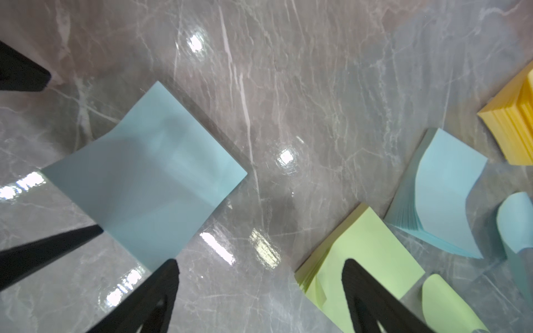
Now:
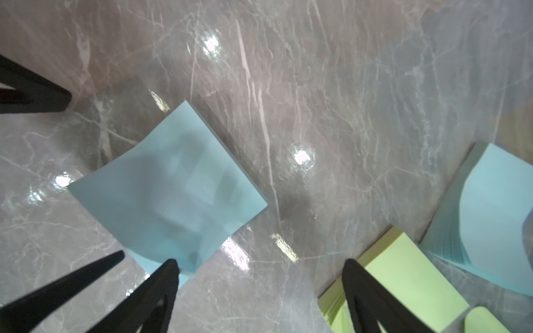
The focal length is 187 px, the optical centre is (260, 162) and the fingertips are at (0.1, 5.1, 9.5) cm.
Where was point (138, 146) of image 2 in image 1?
[119, 126]
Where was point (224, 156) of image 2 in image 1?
[206, 135]
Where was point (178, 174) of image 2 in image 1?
[160, 154]
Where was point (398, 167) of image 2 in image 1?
[364, 149]
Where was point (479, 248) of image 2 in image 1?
[432, 221]
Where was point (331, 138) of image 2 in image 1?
[307, 121]
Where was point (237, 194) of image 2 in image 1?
[219, 172]
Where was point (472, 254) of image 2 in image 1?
[426, 226]
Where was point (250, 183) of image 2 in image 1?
[231, 161]
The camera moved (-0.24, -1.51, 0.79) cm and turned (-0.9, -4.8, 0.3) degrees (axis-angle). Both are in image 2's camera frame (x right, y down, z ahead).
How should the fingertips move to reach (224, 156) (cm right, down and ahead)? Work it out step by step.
In image 1: (206, 135)
Lens distortion: small, but non-square pixels can throw off triangulation
Depth by eye ≈ 11.8 cm
Right of the camera = (x - centre x) * depth / focal length = (224 - 260) * 11.8 / 187 = -2.3 cm
Down from the camera = (y - centre y) * depth / focal length = (156 - 162) * 11.8 / 187 = -0.4 cm
Offset = (right, down, depth) - fingertips = (-2.3, -0.4, 11.8) - (0.1, 5.1, 9.5) = (-2.4, -5.5, 2.3) cm
If I closed now, would that point be between the fingertips? no
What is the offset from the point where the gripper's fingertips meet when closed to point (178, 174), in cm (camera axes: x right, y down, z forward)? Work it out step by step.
In image 1: (160, 154)
Lens distortion: small
Corrected for the turn = (160, 154) rotated by (0.9, 4.8, -0.3) degrees = (179, 152)
Parallax in y = 152 - 174 = -22 px
Pixels from centre = 152 - 162 = -10 px
Depth = (focal length * move down - pixels from centre * move ahead) / parallax = (187 * (-1.51) - (-10) * 0.79) / (-22) = (-282.37 - (-7.9)) / (-22) = -274.47 / (-22) = 12.5 cm
Right of the camera = (x - centre x) * depth / focal length = (178 - 260) * 12.5 / 187 = -5.5 cm
Down from the camera = (y - centre y) * depth / focal length = (174 - 162) * 12.5 / 187 = 0.8 cm
Offset = (right, down, depth) - fingertips = (-5.5, 0.8, 12.5) - (0.1, 5.1, 9.5) = (-5.6, -4.3, 3.0) cm
If I closed now, would that point be between the fingertips? no
